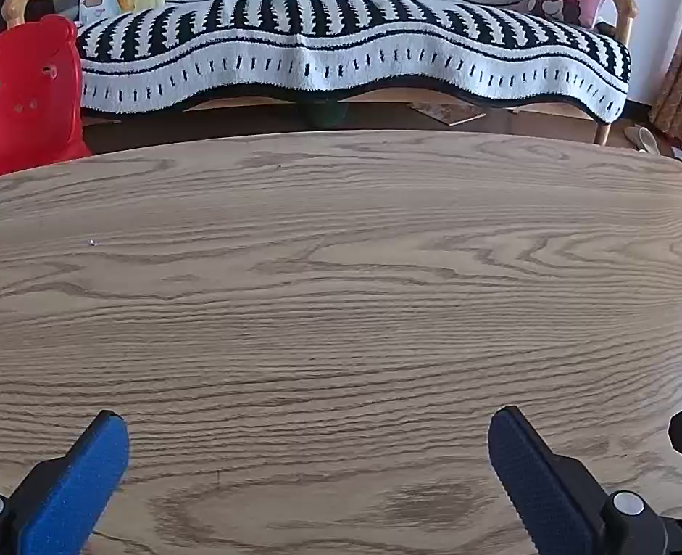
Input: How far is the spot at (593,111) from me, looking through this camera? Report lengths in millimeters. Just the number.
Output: 999
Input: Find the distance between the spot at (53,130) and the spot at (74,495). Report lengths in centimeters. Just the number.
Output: 95.6
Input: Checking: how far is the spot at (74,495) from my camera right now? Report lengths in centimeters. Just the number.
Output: 7.2
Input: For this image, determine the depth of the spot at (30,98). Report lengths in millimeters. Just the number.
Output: 739
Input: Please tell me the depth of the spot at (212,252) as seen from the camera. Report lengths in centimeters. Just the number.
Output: 30.8
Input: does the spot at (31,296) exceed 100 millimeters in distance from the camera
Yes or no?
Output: Yes
